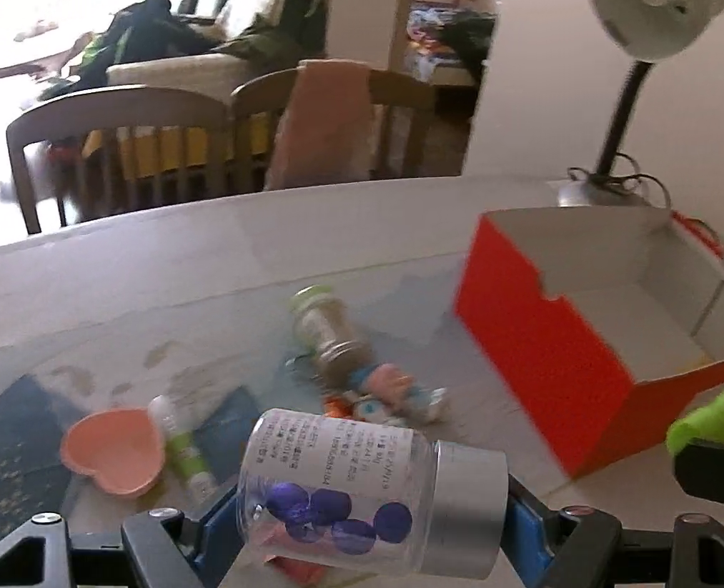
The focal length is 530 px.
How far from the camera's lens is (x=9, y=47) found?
2360 mm

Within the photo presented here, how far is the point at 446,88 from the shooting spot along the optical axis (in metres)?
3.197

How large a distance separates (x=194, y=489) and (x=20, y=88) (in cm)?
310.5

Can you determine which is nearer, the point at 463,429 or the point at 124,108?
the point at 463,429

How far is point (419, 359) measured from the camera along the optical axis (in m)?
0.450

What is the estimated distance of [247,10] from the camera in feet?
6.332

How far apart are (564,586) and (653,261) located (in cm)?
60.1

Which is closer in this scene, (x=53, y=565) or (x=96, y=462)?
(x=53, y=565)

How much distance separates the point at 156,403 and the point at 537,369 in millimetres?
286

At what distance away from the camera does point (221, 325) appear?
457 millimetres

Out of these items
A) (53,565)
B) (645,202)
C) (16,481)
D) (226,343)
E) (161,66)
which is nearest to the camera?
(53,565)

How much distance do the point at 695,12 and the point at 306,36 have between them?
1.724 meters

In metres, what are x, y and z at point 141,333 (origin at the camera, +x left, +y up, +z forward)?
(0.190, -0.030, 0.438)

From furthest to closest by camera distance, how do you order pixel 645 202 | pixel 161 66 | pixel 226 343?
pixel 161 66 > pixel 645 202 > pixel 226 343

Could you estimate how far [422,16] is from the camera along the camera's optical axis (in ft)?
10.586

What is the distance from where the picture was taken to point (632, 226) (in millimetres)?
533

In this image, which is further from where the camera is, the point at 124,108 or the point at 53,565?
the point at 124,108

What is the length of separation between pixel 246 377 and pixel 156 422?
90 millimetres

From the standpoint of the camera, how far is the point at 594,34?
0.883 meters

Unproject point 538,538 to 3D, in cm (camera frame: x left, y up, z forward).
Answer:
(-3.6, -4.9, 9.8)

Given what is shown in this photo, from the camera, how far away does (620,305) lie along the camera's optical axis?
555 mm

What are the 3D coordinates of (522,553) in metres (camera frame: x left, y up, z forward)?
(-0.036, -0.056, 0.105)

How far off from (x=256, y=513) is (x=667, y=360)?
1.674ft
